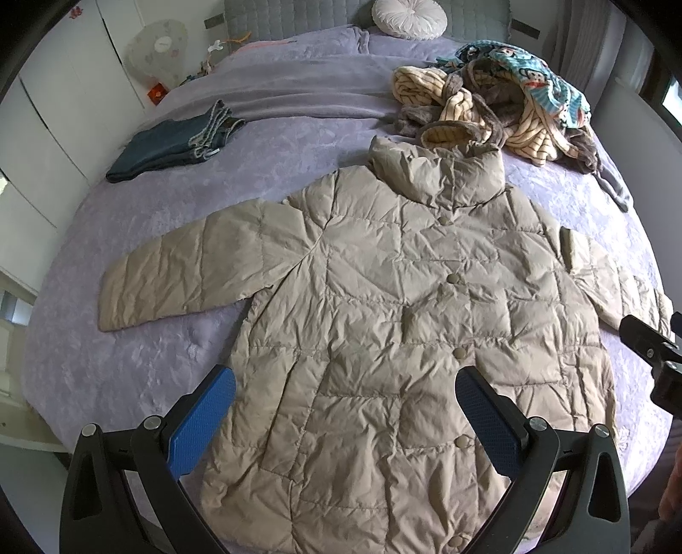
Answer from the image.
How far is it from the bed at <141, 341> over to pixel <173, 259> in centimeters?
=> 13.8 cm
Depth reading at the bed at <141, 341> in centimeters?
=> 31.4 cm
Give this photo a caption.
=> A beige quilted coat lies spread out on a bed, with other fabrics behind it.
Is pixel <471, 169> or is the puffer coat at <384, 324> the farther one from the camera?
=> pixel <471, 169>
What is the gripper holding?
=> Nothing; its jaws are open
How far is the puffer coat at <384, 324> from pixel <546, 227> in centimeters?
=> 32.3 cm
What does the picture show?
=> An open gripper is above a bed with a light purple cover, where a beige padded coat is laid out near a folded dark cloth and a heap of crumpled fabrics.
